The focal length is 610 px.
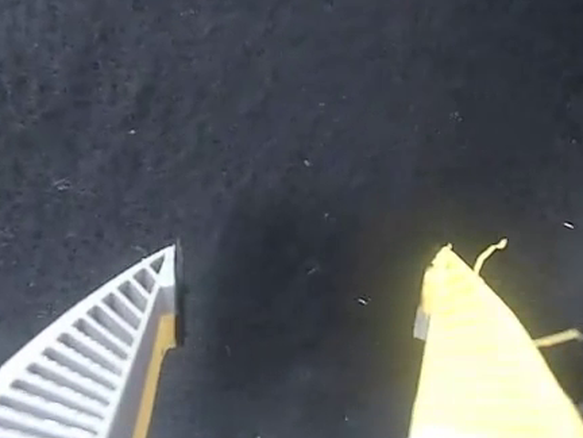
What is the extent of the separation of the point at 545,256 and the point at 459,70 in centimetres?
4.9

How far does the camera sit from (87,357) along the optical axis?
9.4cm

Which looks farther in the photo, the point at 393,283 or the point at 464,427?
the point at 393,283

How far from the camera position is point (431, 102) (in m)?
0.150

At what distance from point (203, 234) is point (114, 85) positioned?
0.135ft

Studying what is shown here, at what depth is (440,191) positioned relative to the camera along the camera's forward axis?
15.1 cm

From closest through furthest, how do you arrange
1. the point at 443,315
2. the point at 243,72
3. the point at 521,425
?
1. the point at 521,425
2. the point at 443,315
3. the point at 243,72

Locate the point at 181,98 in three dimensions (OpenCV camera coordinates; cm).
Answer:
(-2.6, -2.9, 14.3)

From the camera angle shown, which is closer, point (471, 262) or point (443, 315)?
point (443, 315)

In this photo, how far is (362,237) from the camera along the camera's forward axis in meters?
0.149

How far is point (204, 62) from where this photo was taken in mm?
143

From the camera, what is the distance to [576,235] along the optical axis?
15.5 centimetres

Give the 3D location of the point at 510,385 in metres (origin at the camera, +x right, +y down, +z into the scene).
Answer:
(0.031, 0.024, 0.093)

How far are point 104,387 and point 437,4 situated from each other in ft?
0.378

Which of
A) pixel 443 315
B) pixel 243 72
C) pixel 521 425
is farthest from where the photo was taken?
pixel 243 72

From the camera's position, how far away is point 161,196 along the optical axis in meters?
0.144

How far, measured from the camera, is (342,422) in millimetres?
150

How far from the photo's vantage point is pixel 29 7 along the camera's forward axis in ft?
0.455

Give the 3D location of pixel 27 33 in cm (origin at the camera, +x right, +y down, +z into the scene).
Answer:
(-6.2, -4.4, 13.9)

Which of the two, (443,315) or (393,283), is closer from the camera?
(443,315)

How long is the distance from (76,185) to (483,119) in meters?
0.099

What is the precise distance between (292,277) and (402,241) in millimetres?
28

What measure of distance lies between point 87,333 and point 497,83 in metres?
0.110
